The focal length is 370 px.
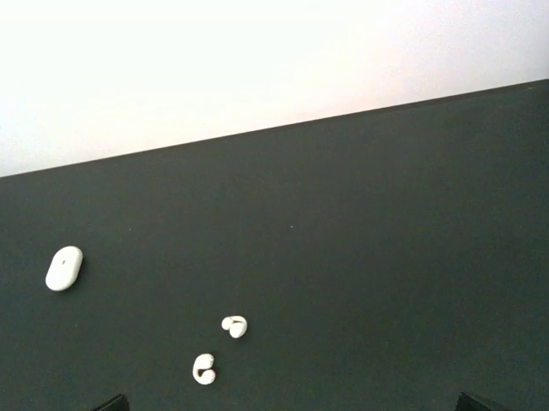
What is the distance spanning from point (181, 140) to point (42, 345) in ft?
1.289

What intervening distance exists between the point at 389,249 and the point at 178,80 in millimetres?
421

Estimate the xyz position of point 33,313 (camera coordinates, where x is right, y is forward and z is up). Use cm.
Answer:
(-31.2, 48.4, -14.1)

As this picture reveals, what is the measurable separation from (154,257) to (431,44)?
1.634ft

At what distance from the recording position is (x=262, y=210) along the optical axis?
1.672 feet

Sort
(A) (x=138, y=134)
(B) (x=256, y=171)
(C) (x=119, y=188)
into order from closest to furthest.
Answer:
(B) (x=256, y=171), (C) (x=119, y=188), (A) (x=138, y=134)

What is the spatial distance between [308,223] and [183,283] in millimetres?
172

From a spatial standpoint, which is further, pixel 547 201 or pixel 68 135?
pixel 68 135

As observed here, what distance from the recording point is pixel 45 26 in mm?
544

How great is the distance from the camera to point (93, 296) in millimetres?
478

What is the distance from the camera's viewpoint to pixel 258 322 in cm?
39.6

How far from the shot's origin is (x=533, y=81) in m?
0.562

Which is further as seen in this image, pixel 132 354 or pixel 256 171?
pixel 256 171

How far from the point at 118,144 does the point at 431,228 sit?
569 mm

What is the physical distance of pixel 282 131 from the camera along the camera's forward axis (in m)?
0.624

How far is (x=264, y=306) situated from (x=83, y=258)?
29.2cm

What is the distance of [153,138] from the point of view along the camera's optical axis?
69.0 centimetres

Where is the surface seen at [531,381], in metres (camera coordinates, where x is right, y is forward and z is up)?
(0.212, 0.298, -0.146)

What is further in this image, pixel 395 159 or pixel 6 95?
pixel 6 95

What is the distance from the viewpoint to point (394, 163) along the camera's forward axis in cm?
50.8

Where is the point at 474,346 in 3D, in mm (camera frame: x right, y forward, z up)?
(180, 327, -127)

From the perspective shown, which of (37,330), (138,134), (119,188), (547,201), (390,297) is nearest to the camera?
(390,297)

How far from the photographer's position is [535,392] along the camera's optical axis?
292mm
